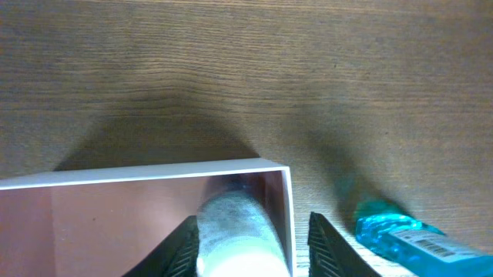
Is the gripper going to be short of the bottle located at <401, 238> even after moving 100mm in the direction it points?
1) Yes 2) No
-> 2) No
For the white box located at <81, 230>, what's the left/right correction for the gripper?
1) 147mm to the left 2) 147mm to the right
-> 1) 147mm to the left
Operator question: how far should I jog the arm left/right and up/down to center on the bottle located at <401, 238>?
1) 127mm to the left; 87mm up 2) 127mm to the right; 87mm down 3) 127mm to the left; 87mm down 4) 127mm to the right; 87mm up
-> 2) 127mm to the right; 87mm down
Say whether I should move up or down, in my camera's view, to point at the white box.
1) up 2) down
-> 2) down
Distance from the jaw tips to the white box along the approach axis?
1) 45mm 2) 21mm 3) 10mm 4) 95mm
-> 4) 95mm
